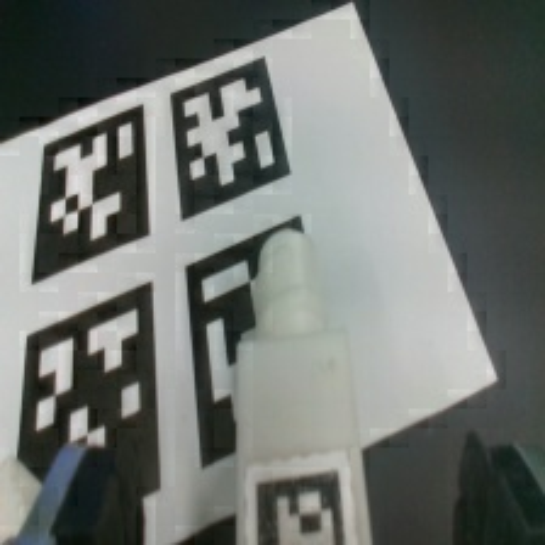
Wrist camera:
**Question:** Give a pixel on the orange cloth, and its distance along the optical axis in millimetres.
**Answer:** I'd need a view that shows the orange cloth, and this one doesn't.

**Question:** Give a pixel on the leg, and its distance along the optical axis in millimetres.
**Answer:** (293,366), 101 mm

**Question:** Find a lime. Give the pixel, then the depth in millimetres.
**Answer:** There isn't a lime in this view.

